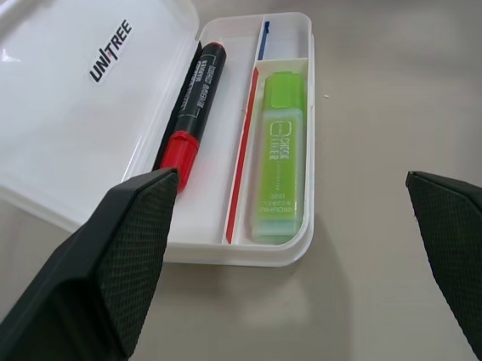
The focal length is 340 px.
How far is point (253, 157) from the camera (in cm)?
18.7
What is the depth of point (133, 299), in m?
0.068
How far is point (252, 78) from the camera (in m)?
0.229
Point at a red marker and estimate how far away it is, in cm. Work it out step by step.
Location: (182, 148)
Edge pixels: (179, 111), (205, 120)
Size in pixels = sqrt((205 - 179)^2 + (120 - 111)^2) = 28 px
Actual size: about 1.6 cm
Distance = focal length * actual size / size in pixels = 340 * 1.6 / 28 = 19.4 cm
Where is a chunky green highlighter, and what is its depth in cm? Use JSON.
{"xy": [280, 203], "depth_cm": 15.7}
